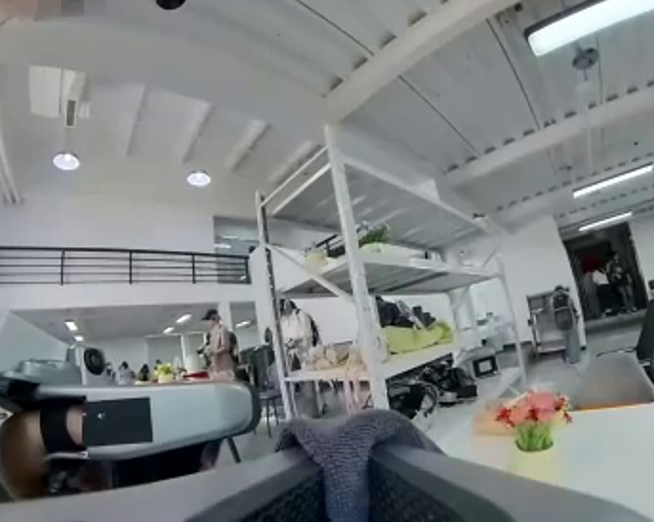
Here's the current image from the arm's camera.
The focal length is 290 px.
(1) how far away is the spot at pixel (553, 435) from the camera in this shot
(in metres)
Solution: 0.55
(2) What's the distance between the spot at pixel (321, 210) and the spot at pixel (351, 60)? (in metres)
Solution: 1.16
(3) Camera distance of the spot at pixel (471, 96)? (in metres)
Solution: 2.20
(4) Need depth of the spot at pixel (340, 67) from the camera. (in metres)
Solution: 1.90
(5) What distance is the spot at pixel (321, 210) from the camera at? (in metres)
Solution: 1.63
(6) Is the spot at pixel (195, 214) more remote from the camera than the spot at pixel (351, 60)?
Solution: yes
